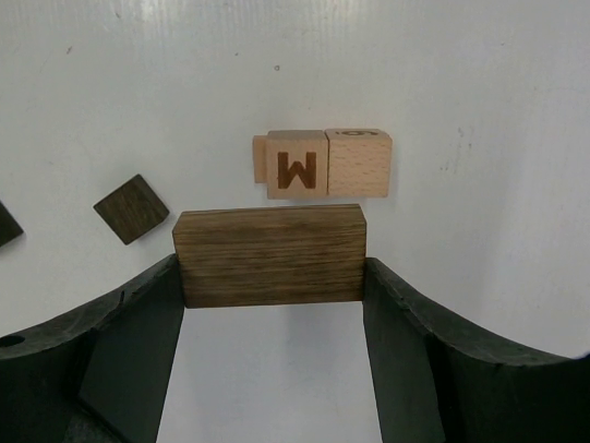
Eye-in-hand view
Q: For my depth test, please say which of the surface at (227, 379) and the long dark block located at (269, 249) is the farther object.
A: the surface at (227, 379)
Q: Can you measure the surface at (265, 181) to the long dark block located at (269, 249)? Report lengths in m.
A: about 0.117m
Q: Report the point-to-point distance between the surface at (545, 4) and the surface at (227, 379). Report lengths in m.
A: about 0.301m
Q: Which of the surface at (459, 402) and the surface at (545, 4) is the camera farther from?
A: the surface at (545, 4)
Q: Could you work out the distance between the surface at (452, 229) and the surface at (312, 109)? Report lengths in m.
A: about 0.114m
Q: the depth at the surface at (312, 109)? Report lengths in m.
A: about 0.239m
Q: The surface at (452, 229) — depth? Report lengths in m.
A: about 0.267m
